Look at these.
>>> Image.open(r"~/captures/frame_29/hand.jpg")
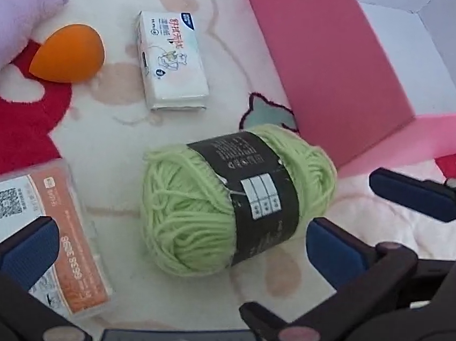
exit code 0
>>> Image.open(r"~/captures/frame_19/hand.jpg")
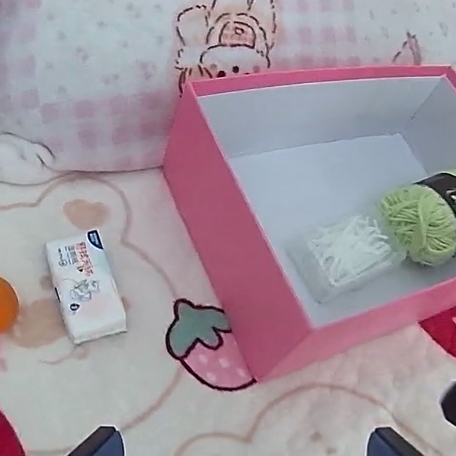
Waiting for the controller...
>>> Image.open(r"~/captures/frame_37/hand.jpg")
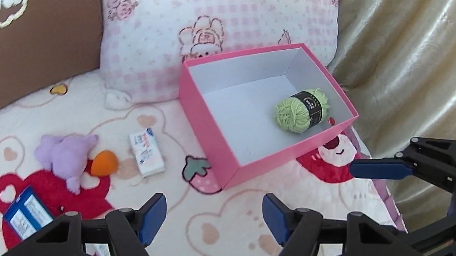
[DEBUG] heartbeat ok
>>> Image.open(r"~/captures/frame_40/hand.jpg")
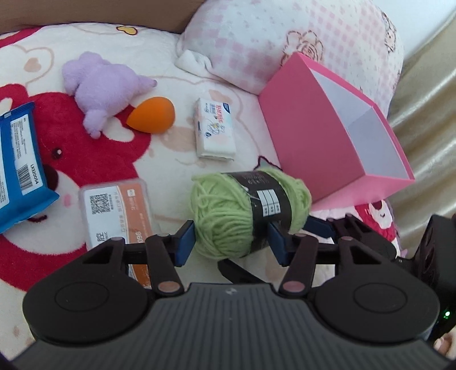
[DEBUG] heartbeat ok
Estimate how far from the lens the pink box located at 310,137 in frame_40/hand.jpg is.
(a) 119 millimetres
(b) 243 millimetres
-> b
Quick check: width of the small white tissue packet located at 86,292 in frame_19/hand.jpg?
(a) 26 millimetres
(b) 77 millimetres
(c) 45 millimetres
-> c
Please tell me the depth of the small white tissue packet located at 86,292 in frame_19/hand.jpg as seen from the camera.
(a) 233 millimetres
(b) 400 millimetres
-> b
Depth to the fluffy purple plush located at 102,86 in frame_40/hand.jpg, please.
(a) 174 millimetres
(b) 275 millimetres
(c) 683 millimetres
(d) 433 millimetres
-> a
